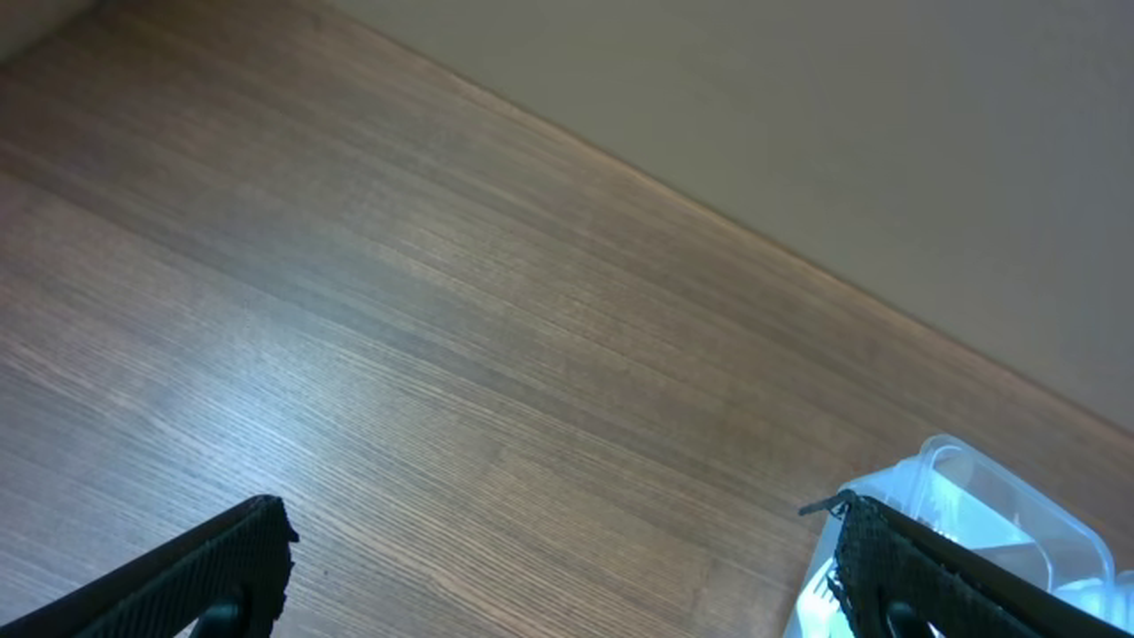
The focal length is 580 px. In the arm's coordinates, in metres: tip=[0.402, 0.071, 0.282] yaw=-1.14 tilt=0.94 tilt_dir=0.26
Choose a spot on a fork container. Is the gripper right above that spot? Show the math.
Fork container: pixel (993, 514)
Where the gripper would land: (458, 583)
Offset right in the image ≈ 0.345 m
Offset up in the image ≈ 0.043 m
Image right, in the arm's axes = (cos(yaw), sin(yaw)) = (cos(-1.14), sin(-1.14)) = (0.418, -0.909)
Image up, in the arm's axes = (-sin(yaw), cos(yaw)) = (0.909, 0.418)
Move = offset right × image right + offset up × image up = 0.345 × (0.418, -0.909) + 0.043 × (0.909, 0.418) = (0.183, -0.296) m
New position = tip + move = (0.402, 0.071) + (0.183, -0.296) = (0.585, -0.225) m
Length of the move = √(0.183² + (-0.296)²) = 0.348 m
Lined up (within 0.02 m)? 0.348 ≥ 0.02, so no
